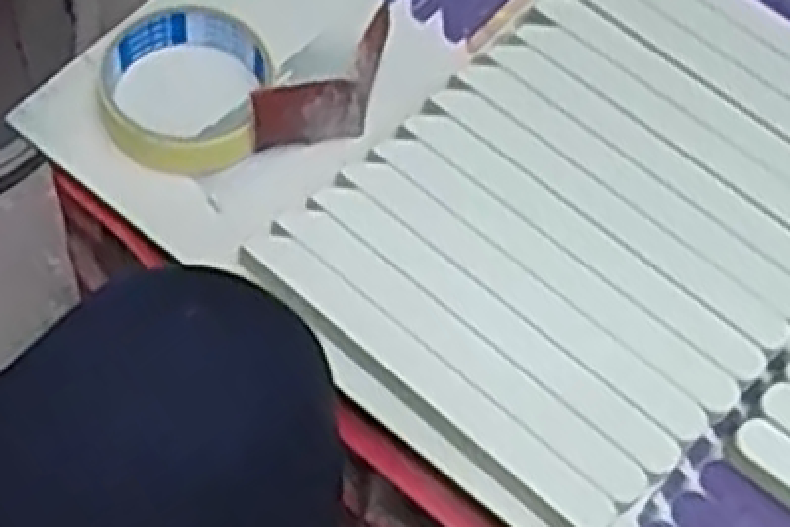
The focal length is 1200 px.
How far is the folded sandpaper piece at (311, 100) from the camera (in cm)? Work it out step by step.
Edge pixels: (253, 126), (389, 33)
Actual span ≈ 7.8 cm
Apparent span = √((389 - 253)² + (126 - 33)²) = 165 px
Depth = focal length × actual span / apparent span = 1200 × 7.8 / 165 = 56.7 cm
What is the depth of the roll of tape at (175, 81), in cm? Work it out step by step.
Edge pixels: (98, 81), (271, 81)
Actual span ≈ 8.4 cm
Apparent span = 271 - 98 = 173 px
Depth = focal length × actual span / apparent span = 1200 × 8.4 / 173 = 58.3 cm
